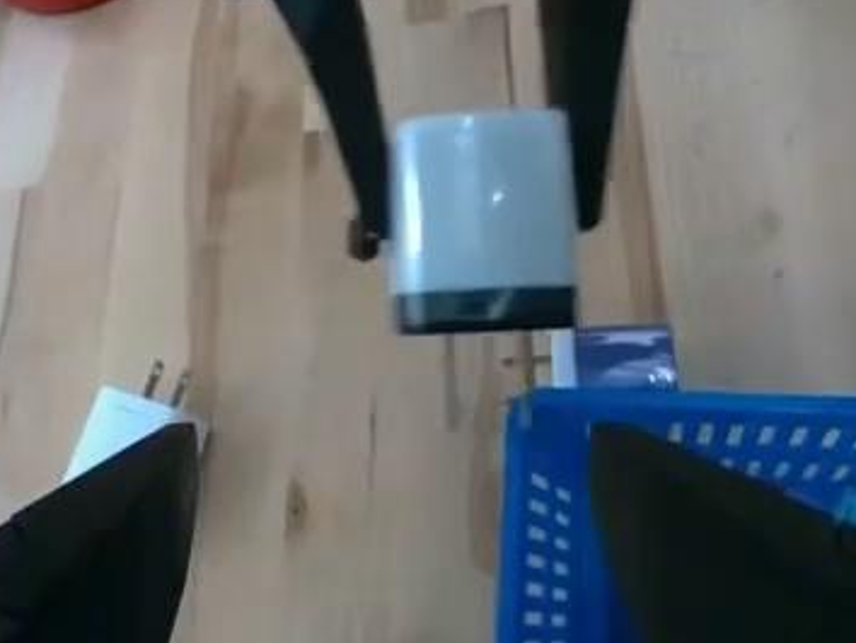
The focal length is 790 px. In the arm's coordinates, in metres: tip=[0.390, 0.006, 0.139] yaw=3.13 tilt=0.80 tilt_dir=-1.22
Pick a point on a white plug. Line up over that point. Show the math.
White plug: at (129, 414)
Spot straight below the gripper: (503, 530)
Gap right in the picture ~ -0.131 m
Gap up in the picture ~ 0.048 m
Picture right, in the arm's axes = (cos(yaw), sin(yaw)) = (cos(3.13), sin(3.13)) = (-1.000, 0.012)
Picture up, in the arm's axes = (-sin(yaw), cos(yaw)) = (-0.012, -1.000)
Move = gap right * picture right + gap up * picture up = -0.131 * (-1.000, 0.012) + 0.048 * (-0.012, -1.000) = (0.130, -0.050) m
New position = tip + move = (0.390, 0.006) + (0.130, -0.050) = (0.520, -0.044) m
Length of the move = sqrt(0.130**2 + (-0.050)**2) = 0.139 m
Lined up before the move (within 0.02 m)? 0.139 >= 0.02, so no
